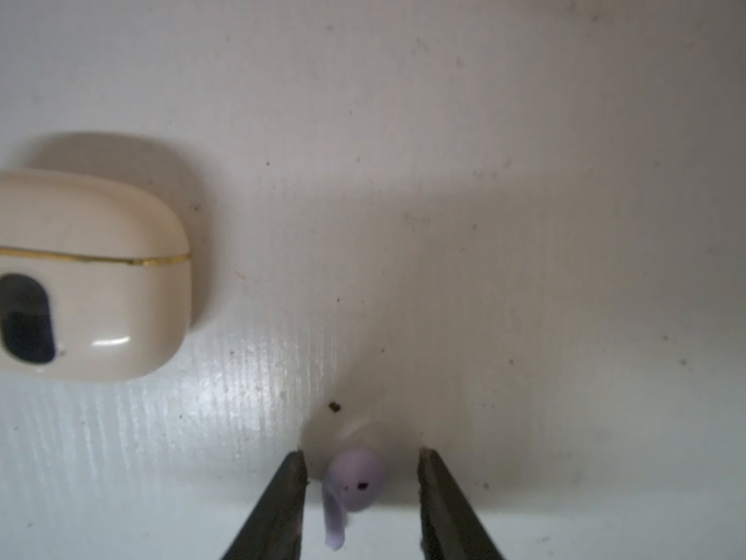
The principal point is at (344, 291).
1. what's the x/y/z offset of the lilac short-stemmed earbud from the fingertips in millimetres? camera axes: x right, y down, z forward
(-1, 2, 0)
